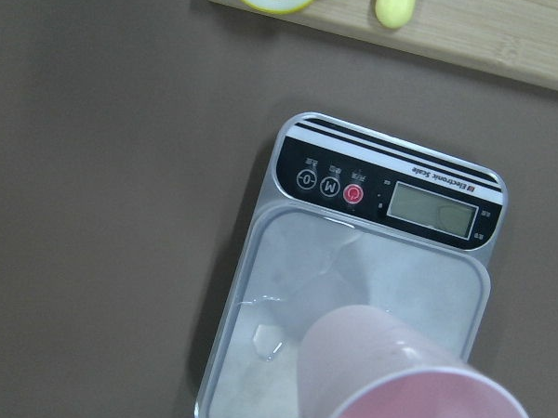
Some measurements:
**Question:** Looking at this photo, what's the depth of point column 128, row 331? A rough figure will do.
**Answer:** 11 in

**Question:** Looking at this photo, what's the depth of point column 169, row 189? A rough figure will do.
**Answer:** 10 in

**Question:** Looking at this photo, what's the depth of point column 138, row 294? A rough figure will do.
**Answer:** 11 in

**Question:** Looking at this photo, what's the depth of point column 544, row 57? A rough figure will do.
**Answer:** 10 in

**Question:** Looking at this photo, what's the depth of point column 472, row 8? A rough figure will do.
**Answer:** 10 in

